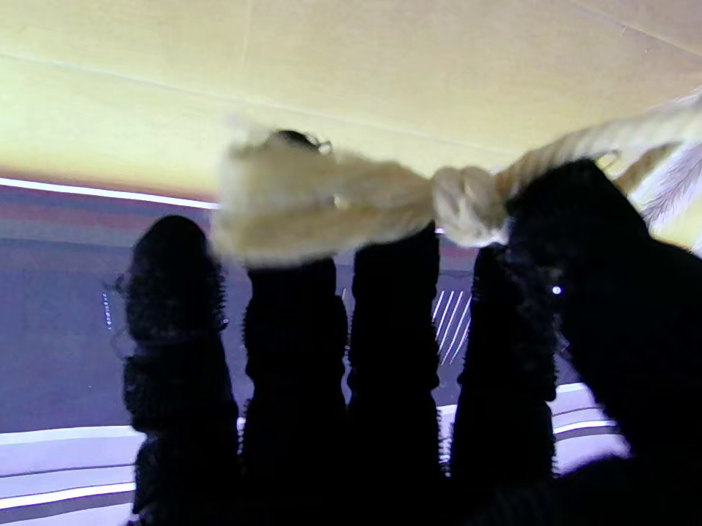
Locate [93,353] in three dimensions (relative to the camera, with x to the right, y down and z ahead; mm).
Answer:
(-185, 66, 281)

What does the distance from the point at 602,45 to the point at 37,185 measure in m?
0.369

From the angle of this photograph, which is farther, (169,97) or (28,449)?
(28,449)

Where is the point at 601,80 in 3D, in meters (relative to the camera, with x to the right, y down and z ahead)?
(0.179, -0.130, 0.289)

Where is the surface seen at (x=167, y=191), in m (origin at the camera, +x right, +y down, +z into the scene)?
(-0.114, -0.044, 0.244)

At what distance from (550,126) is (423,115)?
0.344 ft

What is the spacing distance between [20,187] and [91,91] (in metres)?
0.071

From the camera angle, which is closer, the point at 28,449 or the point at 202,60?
the point at 202,60

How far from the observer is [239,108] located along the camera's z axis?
23.3 centimetres

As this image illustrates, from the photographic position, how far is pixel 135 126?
0.728 feet

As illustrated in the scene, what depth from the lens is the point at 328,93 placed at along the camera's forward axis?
0.796ft

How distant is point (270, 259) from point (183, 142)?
18.0 centimetres

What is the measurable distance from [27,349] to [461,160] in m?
0.331

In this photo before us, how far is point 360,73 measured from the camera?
9.56 inches

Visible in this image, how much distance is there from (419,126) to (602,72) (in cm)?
14.0

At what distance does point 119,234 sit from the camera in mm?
249

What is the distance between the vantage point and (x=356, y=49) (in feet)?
0.772

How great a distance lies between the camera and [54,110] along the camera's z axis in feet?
0.683

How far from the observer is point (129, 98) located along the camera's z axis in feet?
0.704

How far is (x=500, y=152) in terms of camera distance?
0.981 feet

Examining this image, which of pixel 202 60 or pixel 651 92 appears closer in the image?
pixel 202 60
